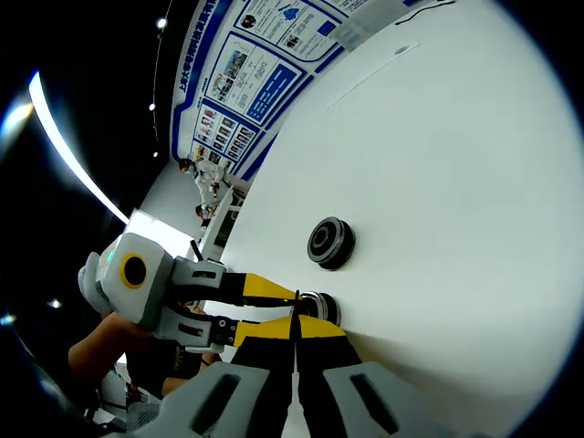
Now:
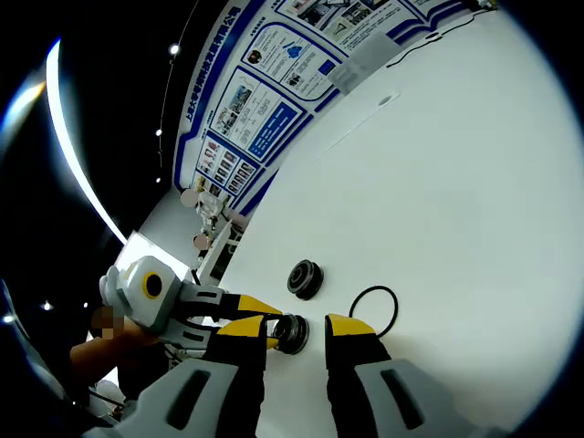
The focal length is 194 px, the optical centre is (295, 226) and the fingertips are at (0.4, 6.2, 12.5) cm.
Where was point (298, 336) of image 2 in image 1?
[329, 321]
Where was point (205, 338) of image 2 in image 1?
[205, 331]
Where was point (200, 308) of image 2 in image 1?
[197, 293]
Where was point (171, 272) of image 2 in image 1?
[158, 249]
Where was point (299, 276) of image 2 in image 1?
[325, 240]
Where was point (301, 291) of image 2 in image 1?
[329, 259]
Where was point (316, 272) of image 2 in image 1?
[347, 233]
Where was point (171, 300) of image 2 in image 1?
[160, 286]
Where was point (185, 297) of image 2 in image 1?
[179, 280]
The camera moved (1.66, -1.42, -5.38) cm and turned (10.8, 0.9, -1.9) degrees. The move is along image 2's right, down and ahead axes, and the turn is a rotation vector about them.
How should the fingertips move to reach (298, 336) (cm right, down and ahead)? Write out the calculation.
In image 1: (329, 321)
Lens distortion: too large to triangulate
Estimated depth: about 16.0 cm
Right of the camera: about 0.2 cm
Down from the camera: about 10.3 cm
From the fingertips = (right, down, depth) - fingertips = (0.2, 10.3, 16.0) - (0.4, 6.2, 12.5) = (-0.2, 4.1, 3.5) cm
Would closing now pinch that exact spot? no
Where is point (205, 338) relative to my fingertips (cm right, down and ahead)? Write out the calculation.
In image 1: (205, 331)
Lens distortion: too large to triangulate
Estimated depth: about 15.4 cm
Right of the camera: about -9.0 cm
Down from the camera: about 11.2 cm
From the fingertips = (right, down, depth) - fingertips = (-9.0, 11.2, 15.4) - (0.4, 6.2, 12.5) = (-9.4, 5.0, 2.9) cm
Would closing now pinch that exact spot? no
